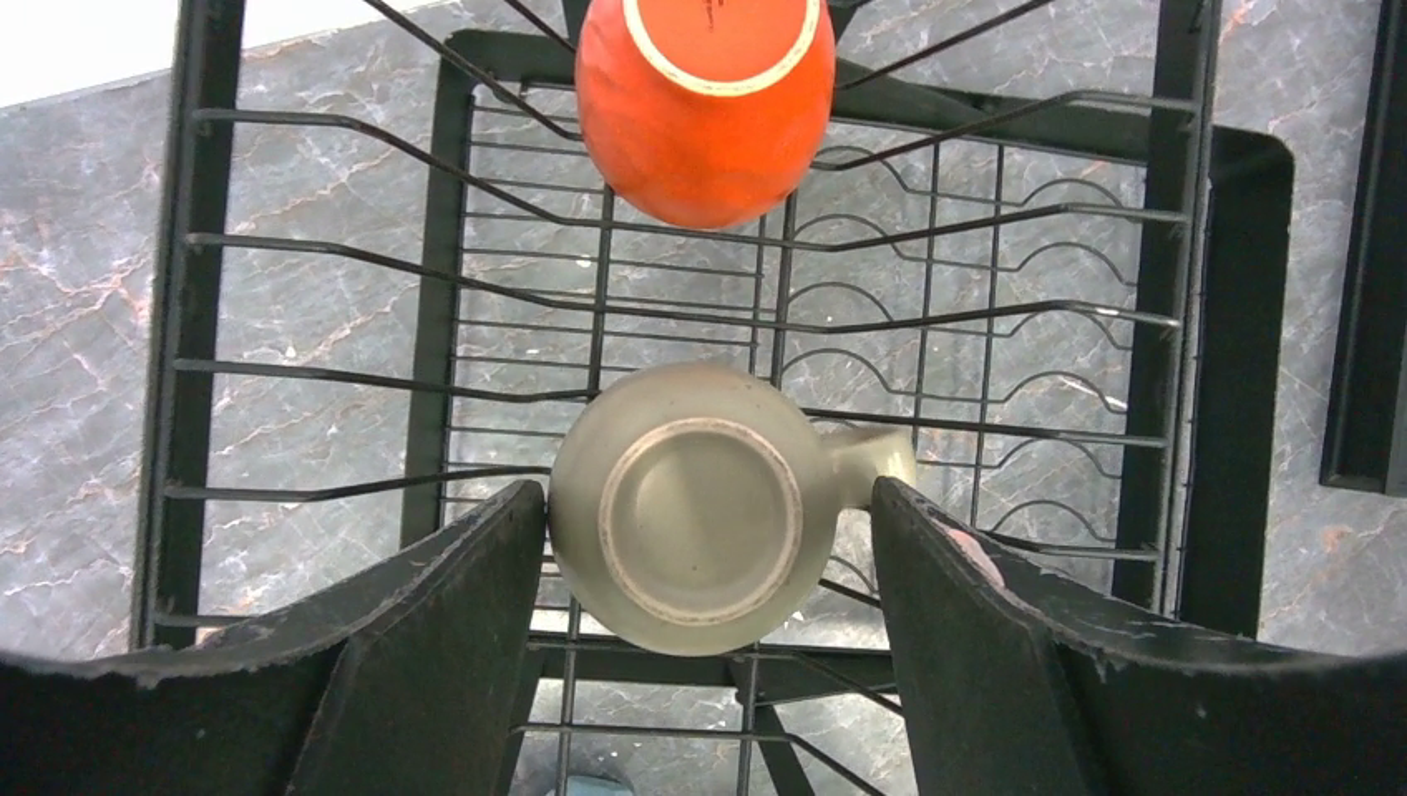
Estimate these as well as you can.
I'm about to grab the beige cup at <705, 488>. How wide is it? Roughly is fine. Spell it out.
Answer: Fifty-four millimetres.
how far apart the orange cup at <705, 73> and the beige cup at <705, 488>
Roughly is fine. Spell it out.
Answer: Seventy-eight millimetres.
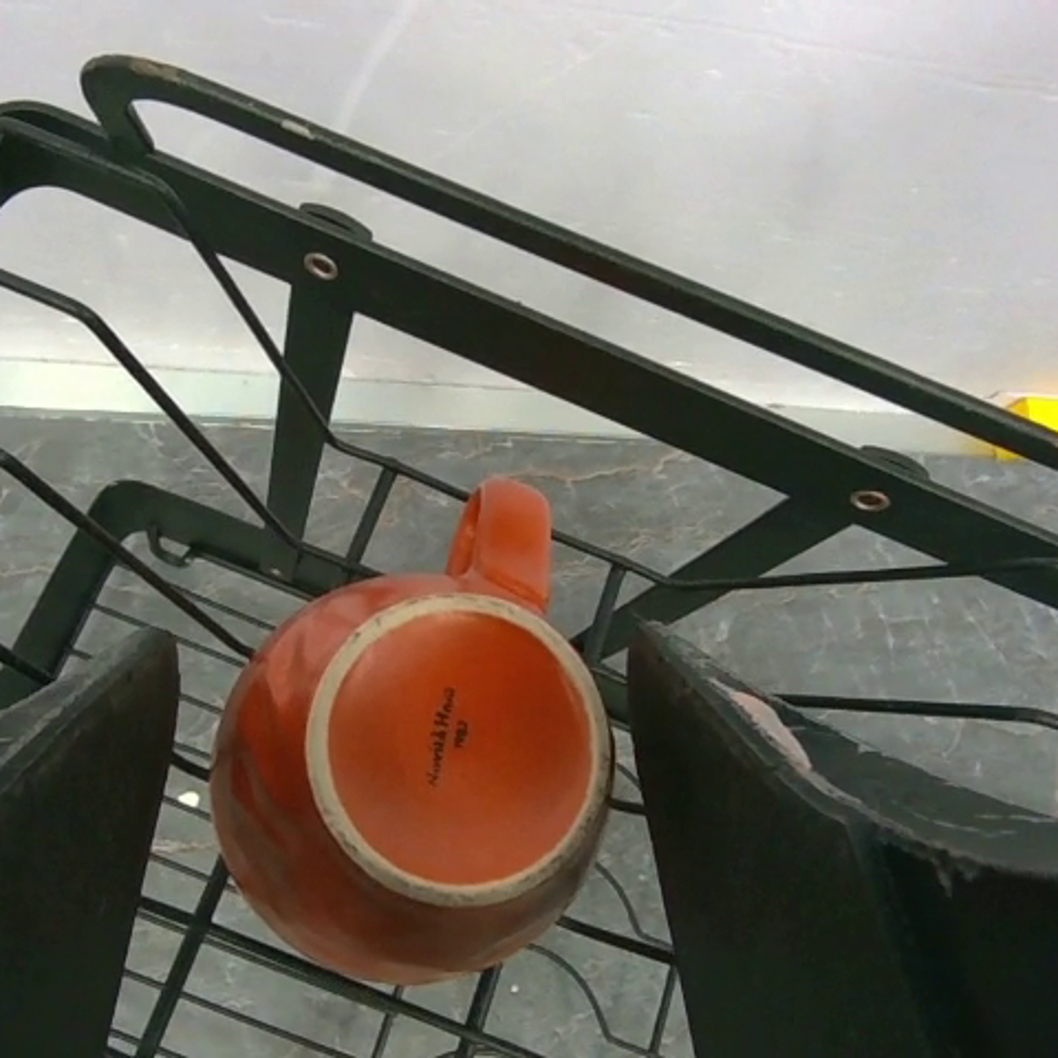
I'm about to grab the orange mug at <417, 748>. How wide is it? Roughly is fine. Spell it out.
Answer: Fifty-three millimetres.
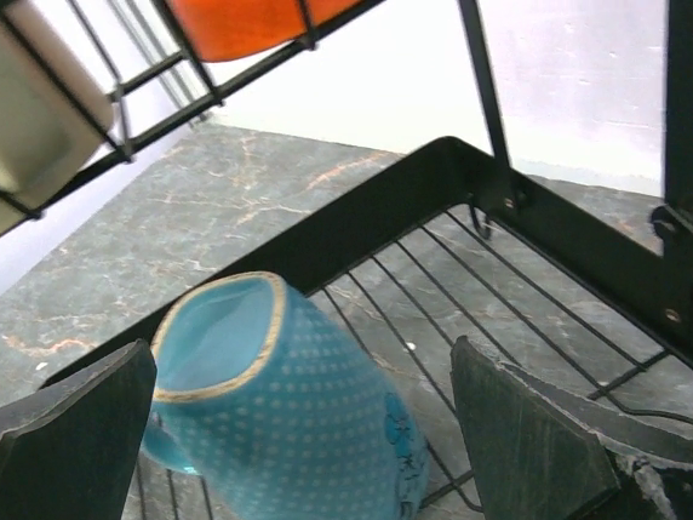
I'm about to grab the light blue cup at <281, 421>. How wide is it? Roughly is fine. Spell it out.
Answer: Sixty-nine millimetres.
